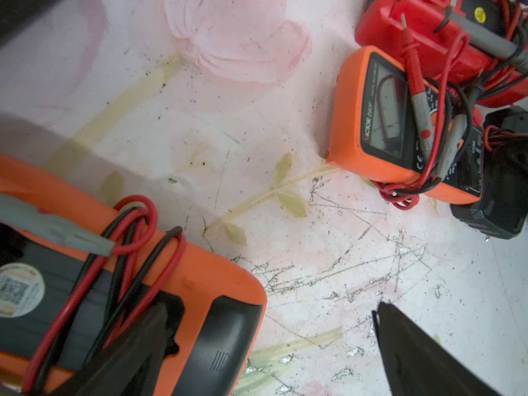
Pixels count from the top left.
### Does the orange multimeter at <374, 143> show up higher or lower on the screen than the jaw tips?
In the image, the orange multimeter at <374, 143> appears higher than the jaw tips.

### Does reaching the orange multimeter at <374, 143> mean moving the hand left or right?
Hmm, right.

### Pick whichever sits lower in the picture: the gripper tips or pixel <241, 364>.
In the picture, pixel <241, 364> appears lower than the gripper tips.

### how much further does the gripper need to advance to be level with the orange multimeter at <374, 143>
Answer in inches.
Looks like 3.4 inches.

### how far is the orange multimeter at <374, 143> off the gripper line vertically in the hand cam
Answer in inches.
You need 1.9 inches up.

